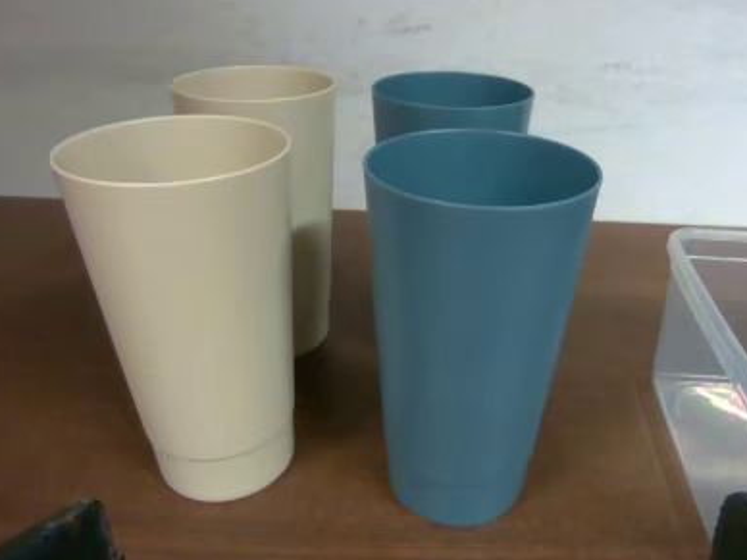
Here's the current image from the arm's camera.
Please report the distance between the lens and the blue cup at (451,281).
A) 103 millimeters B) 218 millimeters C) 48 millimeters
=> B)
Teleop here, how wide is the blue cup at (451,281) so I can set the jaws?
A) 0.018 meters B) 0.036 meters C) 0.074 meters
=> C)
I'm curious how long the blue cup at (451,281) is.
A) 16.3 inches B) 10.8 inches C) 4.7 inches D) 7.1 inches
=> D)
